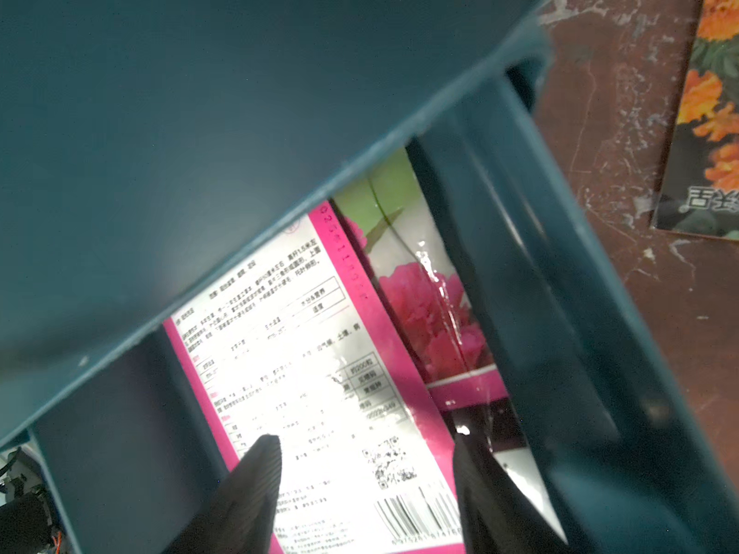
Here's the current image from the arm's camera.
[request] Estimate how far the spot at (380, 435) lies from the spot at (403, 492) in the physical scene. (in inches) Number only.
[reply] 1
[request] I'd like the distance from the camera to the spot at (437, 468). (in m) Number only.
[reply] 0.12
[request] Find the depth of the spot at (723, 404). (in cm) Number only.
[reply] 15
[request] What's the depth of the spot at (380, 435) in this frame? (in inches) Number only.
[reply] 5
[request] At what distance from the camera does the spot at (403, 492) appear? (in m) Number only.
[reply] 0.13
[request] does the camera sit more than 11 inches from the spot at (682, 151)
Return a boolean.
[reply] False
